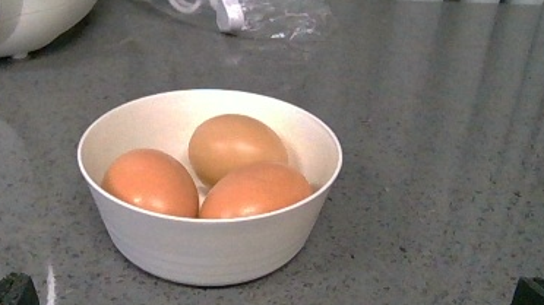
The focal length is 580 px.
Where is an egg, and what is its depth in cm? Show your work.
Position in the image: (145, 177)
Opposite edges: (110, 165), (197, 194)
Size in pixels = √((197 − 110)² + (194 − 165)²) = 92 px
Real size ≈ 4.2 cm
Depth = focal length × real size ÷ size in pixels = 580 × 4.2 ÷ 92 = 26.5 cm
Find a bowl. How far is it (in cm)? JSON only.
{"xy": [183, 250], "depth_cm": 23.3}
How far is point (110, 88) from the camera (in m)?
0.441
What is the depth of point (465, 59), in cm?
51.7
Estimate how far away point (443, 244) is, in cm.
28.3
